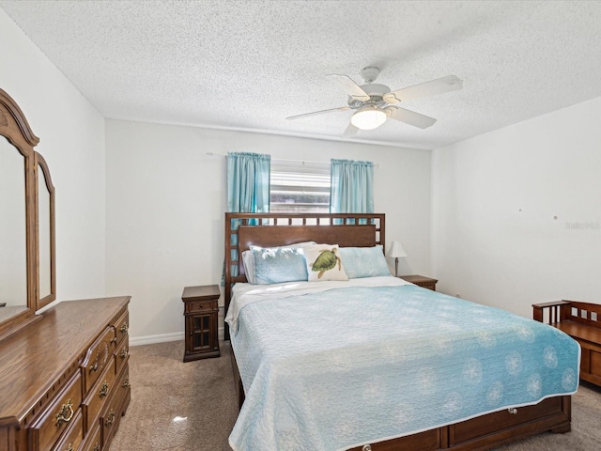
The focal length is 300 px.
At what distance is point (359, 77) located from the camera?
234 centimetres

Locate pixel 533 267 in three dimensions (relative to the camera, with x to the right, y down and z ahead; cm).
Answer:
(257, 46, 326)

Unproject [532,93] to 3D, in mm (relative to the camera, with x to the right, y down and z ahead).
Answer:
(2059, -1169, 2623)

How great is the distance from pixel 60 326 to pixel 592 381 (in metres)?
3.81

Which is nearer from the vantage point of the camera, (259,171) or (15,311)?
(15,311)

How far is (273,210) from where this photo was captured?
12.9 feet

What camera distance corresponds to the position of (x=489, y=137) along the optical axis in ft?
12.3

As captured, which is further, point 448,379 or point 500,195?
point 500,195

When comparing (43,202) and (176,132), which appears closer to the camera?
(43,202)

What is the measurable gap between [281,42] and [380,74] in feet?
2.80

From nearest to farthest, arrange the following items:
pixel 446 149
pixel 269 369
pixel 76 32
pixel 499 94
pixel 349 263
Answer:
pixel 269 369
pixel 76 32
pixel 499 94
pixel 349 263
pixel 446 149

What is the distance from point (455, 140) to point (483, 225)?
124cm

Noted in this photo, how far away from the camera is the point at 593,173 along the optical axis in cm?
274

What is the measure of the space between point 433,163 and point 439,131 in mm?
1059

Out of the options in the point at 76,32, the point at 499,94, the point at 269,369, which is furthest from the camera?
the point at 499,94

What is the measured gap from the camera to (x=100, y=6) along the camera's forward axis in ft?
5.23

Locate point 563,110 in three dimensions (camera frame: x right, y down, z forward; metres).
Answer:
(2.64, -1.15, 2.96)

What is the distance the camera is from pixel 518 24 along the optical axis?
170 centimetres

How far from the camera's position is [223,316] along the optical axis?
3.63m

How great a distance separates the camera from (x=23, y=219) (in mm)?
1688

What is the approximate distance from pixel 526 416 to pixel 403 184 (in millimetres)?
3282

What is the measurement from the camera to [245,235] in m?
3.56

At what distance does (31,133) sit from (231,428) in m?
2.24
